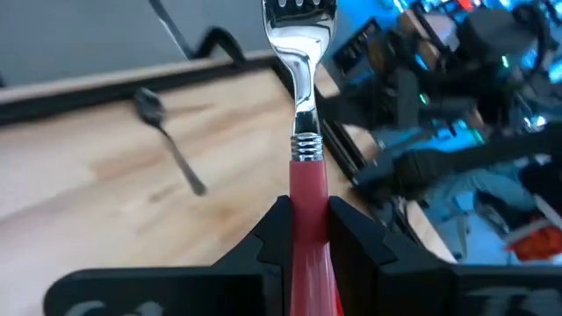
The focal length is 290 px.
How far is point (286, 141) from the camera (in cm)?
56.2
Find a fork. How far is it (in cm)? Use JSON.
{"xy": [299, 20], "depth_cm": 9.9}
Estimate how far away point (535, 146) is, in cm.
46.9
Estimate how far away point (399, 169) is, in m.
0.56
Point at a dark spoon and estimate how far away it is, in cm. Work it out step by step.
Position in the image: (149, 106)
Edges: (139, 89), (194, 193)
Size in pixels = sqrt((194 - 139)**2 + (193 - 89)**2) = 118 px
Physical size ~ 16.6 cm
Depth = focal length * physical size / size in pixels = 290 * 16.6 / 118 = 40.8 cm
